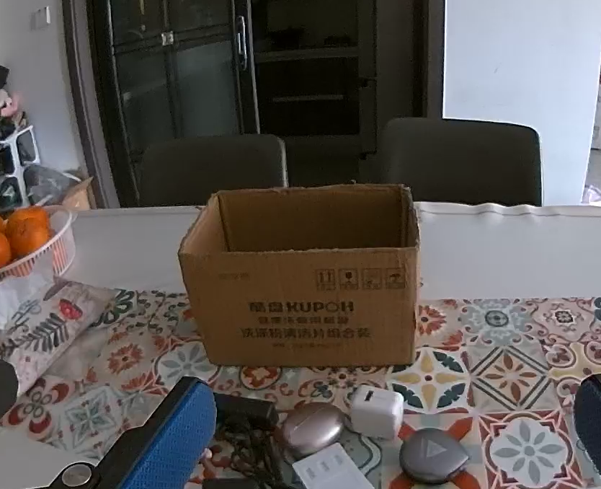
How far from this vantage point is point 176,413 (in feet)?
0.32

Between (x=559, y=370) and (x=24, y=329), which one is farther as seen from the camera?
(x=24, y=329)

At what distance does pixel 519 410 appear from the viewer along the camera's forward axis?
37.8 centimetres

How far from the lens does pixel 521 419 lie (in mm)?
368

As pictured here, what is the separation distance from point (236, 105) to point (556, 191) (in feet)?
4.40

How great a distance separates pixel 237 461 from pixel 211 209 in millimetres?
284

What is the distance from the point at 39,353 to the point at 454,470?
1.631 ft

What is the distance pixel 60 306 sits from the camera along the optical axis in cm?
54.2

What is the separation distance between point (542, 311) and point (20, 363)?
667 millimetres

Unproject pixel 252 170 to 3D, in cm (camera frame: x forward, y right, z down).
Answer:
(91.2, -10.2, -15.1)

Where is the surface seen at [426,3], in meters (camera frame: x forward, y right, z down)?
(1.334, 0.400, -0.839)

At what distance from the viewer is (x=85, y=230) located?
2.908ft

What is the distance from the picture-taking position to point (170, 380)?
0.48 m

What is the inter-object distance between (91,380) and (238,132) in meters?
1.45

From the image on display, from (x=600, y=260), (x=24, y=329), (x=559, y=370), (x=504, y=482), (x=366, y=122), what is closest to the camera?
(x=504, y=482)

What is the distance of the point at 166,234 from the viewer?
81.2cm

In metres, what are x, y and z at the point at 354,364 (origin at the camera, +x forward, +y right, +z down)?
(0.461, 0.055, 0.128)

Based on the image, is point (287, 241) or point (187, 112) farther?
point (187, 112)

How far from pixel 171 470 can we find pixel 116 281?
0.66 metres

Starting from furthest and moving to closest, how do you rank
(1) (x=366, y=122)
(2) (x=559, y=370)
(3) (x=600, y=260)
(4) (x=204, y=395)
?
1. (1) (x=366, y=122)
2. (3) (x=600, y=260)
3. (2) (x=559, y=370)
4. (4) (x=204, y=395)

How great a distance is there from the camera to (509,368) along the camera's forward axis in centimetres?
43.0

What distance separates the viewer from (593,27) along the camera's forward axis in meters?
1.20

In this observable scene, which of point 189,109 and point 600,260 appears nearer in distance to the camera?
point 600,260
